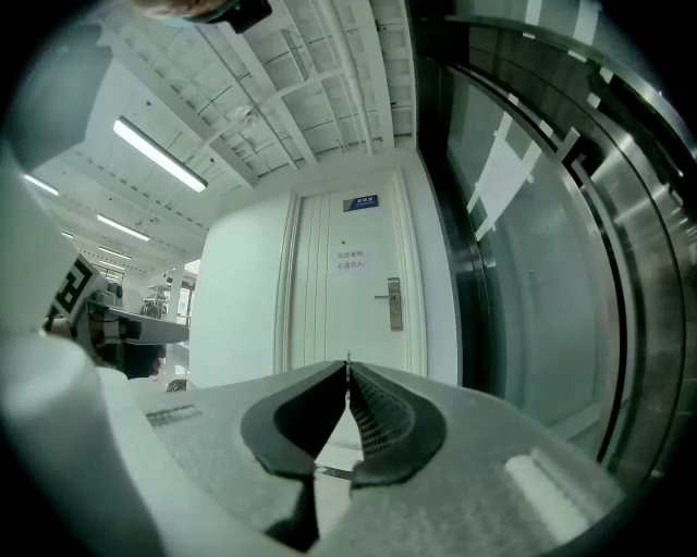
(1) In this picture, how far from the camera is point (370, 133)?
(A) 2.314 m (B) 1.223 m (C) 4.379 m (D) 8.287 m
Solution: (B) 1.223 m
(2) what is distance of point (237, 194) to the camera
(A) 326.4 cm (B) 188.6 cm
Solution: (B) 188.6 cm
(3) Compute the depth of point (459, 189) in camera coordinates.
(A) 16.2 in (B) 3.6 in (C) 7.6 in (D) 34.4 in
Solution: (D) 34.4 in
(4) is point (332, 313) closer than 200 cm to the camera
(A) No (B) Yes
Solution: (B) Yes
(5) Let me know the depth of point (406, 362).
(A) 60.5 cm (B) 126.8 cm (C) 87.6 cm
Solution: (C) 87.6 cm
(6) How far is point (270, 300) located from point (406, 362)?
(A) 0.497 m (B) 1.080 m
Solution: (B) 1.080 m
